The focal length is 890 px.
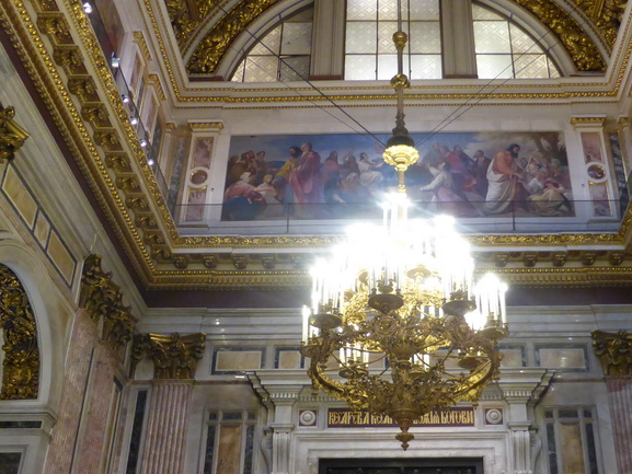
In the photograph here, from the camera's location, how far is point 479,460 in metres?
9.27

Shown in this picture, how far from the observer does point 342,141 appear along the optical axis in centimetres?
1127

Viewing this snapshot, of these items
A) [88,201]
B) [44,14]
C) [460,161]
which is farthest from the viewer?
[460,161]

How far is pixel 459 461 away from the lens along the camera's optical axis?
929cm

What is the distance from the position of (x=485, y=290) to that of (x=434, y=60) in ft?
22.9

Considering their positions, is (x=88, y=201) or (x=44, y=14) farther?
(x=88, y=201)

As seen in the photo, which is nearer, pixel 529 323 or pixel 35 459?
pixel 35 459

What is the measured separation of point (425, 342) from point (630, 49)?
632 centimetres

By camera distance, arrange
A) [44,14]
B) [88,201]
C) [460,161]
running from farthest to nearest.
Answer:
[460,161]
[88,201]
[44,14]

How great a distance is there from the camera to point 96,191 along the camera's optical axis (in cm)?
865

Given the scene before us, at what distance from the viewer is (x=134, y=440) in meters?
9.44

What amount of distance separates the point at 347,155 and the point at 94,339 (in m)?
3.97

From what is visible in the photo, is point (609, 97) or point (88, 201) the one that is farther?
point (609, 97)

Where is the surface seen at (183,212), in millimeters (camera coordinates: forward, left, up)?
(10785, 1562, 276)

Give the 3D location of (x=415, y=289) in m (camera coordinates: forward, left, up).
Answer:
(5.96, -0.68, -0.36)

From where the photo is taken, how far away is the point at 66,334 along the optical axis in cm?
823

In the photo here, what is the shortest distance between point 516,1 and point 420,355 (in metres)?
8.13

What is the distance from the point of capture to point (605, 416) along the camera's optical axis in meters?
9.19

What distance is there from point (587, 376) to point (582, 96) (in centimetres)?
375

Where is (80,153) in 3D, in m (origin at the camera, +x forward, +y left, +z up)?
(8.15, 2.07, 0.73)

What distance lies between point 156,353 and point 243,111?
3487mm

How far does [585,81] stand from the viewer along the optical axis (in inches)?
441

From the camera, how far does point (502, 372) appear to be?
368 inches
